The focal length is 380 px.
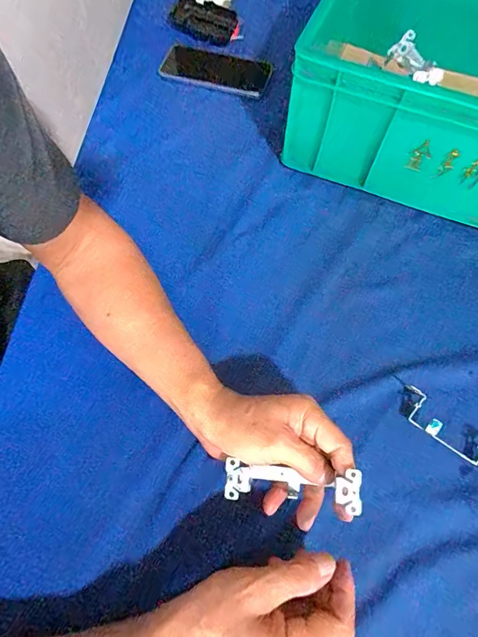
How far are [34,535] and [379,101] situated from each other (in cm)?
53.8

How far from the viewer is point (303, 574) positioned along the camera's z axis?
0.867 ft

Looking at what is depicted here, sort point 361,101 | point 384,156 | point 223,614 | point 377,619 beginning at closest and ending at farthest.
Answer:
point 223,614 → point 377,619 → point 361,101 → point 384,156

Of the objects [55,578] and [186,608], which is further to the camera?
[55,578]

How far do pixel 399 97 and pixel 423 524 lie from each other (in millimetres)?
414

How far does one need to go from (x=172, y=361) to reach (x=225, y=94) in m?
0.449

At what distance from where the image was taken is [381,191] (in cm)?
49.6

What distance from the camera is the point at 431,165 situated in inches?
17.54

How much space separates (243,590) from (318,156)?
1.527 ft

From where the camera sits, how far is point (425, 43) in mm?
592

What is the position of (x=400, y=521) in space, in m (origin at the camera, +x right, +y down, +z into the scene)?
(0.152, 0.192, 0.353)

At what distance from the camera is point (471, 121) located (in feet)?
1.250

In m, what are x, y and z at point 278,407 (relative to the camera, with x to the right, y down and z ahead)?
(0.032, 0.071, 0.304)

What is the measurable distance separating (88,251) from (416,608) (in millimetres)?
433

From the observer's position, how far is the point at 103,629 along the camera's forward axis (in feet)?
0.937

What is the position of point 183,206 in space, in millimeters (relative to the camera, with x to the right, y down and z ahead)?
(-82, -165, 566)

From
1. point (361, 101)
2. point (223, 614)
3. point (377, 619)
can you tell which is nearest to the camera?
point (223, 614)

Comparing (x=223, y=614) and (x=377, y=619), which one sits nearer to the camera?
(x=223, y=614)

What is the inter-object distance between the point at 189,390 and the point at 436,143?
0.372 m

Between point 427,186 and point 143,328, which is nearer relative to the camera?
point 143,328

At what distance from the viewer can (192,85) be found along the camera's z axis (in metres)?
0.590

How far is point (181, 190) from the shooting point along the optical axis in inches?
22.51

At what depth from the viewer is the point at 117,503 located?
36.3 centimetres
